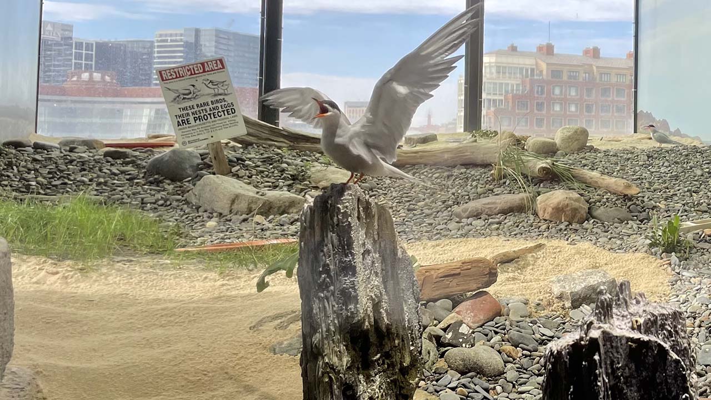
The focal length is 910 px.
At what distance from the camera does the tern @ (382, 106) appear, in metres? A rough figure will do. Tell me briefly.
In camera coordinates, the tern @ (382, 106) has a depth of 1.8 m.
